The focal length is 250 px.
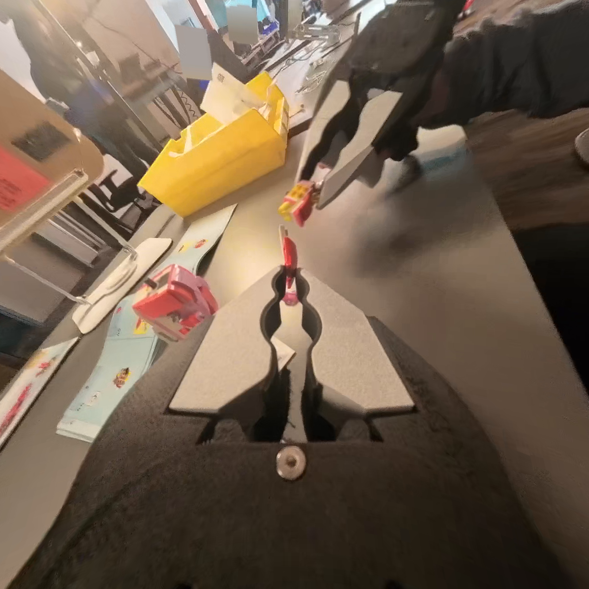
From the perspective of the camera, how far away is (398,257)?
0.21 metres

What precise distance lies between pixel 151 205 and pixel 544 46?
3595 millimetres

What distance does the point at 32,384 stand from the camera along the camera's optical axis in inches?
15.48

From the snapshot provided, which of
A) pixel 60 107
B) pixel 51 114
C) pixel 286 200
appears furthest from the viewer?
pixel 60 107

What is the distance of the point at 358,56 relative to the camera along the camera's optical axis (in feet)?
0.68

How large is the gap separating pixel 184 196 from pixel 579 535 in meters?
0.60

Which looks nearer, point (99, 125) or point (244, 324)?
point (244, 324)

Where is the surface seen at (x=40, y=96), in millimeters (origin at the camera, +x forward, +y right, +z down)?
(3496, -3587, -2802)

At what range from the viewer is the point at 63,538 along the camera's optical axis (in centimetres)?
4.3

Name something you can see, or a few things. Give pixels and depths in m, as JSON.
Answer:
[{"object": "yellow bin", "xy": [220, 153], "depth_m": 0.433}, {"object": "grey table", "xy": [398, 286], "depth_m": 0.190}]

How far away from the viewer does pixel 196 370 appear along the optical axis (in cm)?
7.4

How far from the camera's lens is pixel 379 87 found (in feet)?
0.69

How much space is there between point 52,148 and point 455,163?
0.60m

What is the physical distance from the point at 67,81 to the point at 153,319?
3.07 meters

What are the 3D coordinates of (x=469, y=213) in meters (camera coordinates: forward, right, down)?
(0.200, 0.142, -0.066)

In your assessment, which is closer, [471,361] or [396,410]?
[396,410]

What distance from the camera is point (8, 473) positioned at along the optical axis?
0.28 m

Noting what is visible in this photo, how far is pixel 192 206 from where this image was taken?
529 millimetres
